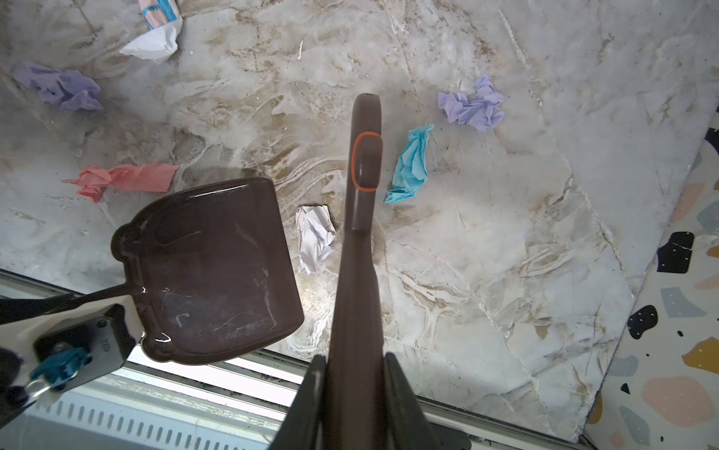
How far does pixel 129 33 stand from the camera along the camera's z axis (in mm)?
256

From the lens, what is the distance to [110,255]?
27.4cm

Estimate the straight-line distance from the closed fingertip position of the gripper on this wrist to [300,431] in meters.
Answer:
0.035

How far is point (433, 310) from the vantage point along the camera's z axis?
1.002 feet

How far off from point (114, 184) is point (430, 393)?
41.2 cm

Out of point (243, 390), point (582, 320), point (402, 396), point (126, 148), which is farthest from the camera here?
point (582, 320)

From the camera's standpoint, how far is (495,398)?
0.323 m

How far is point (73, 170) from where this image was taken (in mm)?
264

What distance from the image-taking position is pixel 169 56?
0.832 feet

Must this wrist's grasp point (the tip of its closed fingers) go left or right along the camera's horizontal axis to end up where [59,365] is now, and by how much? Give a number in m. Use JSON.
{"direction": "left", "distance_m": 0.153}

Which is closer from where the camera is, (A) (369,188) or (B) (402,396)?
(B) (402,396)

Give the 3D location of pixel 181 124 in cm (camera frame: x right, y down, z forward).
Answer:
(-18.2, -9.7, 26.6)

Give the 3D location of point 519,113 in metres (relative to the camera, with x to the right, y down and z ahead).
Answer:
(0.191, -0.119, 0.291)

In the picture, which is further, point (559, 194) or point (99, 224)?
point (559, 194)

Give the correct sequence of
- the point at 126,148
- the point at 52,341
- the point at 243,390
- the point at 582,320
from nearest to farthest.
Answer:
the point at 52,341, the point at 126,148, the point at 243,390, the point at 582,320

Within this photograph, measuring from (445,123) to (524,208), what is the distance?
0.134m

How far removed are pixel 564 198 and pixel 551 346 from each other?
6.91 inches

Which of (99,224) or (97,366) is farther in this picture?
(99,224)

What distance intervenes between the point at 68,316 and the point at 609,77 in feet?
1.736

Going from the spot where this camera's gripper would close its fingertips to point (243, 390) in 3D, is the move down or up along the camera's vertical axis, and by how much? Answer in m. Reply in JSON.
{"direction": "down", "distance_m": 0.134}

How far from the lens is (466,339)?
31.2cm

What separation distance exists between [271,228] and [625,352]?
52.9cm

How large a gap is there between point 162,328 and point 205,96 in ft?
0.725

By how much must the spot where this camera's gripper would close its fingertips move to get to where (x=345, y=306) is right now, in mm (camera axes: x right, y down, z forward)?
(-2, -20, 5)

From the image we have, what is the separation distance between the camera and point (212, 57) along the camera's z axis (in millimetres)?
263

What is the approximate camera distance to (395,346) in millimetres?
306

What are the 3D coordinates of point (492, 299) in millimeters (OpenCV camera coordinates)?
(170, 88, 310)
